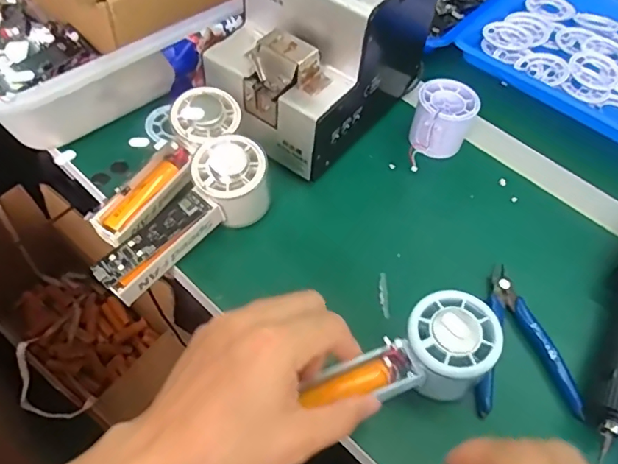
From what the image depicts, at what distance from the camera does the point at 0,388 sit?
3.275 ft

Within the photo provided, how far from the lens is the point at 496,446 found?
0.236 m

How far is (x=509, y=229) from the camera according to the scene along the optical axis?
461 millimetres

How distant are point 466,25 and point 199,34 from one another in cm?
32.3

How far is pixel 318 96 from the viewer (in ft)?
1.370

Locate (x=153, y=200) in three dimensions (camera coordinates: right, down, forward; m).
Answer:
(-0.123, -0.025, 0.412)

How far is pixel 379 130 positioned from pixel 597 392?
292 millimetres

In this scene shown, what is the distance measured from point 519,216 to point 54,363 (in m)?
0.956

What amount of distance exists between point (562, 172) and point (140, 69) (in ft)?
1.274

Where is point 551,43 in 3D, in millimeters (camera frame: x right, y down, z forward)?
(291, -227, 624)

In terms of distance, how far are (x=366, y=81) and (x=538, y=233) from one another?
0.203 m

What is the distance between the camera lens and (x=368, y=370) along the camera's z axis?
0.336 meters

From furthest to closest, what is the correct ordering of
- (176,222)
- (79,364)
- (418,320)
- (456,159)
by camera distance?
1. (79,364)
2. (456,159)
3. (176,222)
4. (418,320)

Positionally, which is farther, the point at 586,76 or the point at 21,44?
the point at 586,76

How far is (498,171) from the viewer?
19.38 inches

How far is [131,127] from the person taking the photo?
488 mm

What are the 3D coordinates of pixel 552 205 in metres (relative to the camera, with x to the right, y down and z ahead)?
(0.223, -0.025, 0.475)

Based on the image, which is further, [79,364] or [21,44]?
[79,364]

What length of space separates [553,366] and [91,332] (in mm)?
954

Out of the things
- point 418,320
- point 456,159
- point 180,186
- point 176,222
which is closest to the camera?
point 418,320

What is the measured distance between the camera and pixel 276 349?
27.7 centimetres

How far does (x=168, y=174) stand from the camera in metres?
0.427

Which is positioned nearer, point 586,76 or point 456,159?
point 456,159
